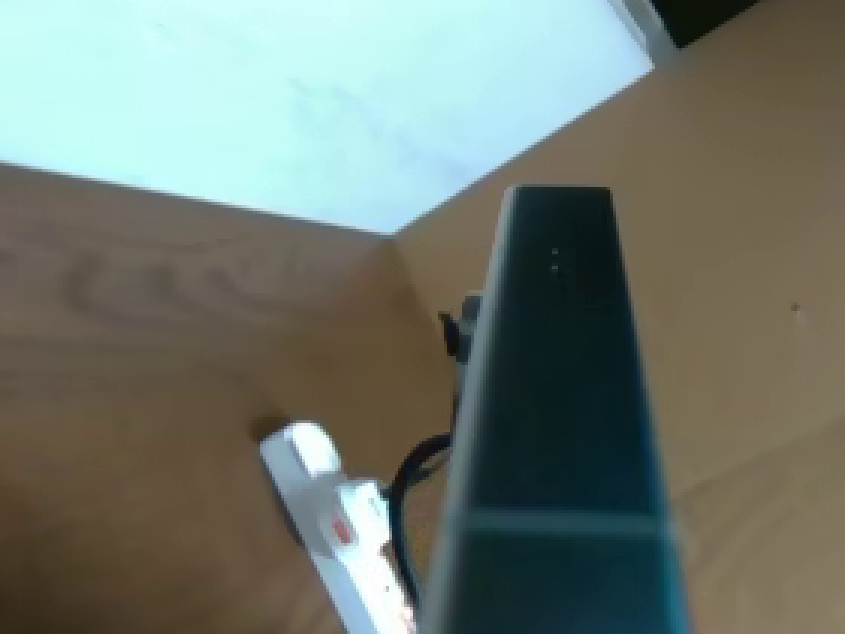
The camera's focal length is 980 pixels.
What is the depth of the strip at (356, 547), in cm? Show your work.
Actual size ≈ 5.8 cm
Opposite edges: (315, 568), (388, 531)
Size in pixels = √((388 − 315)² + (568 − 531)²) = 82 px
Depth = focal length × actual size / size in pixels = 980 × 5.8 / 82 = 69.3 cm
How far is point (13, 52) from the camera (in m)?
0.518
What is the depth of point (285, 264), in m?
0.868
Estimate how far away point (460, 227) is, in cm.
111.1
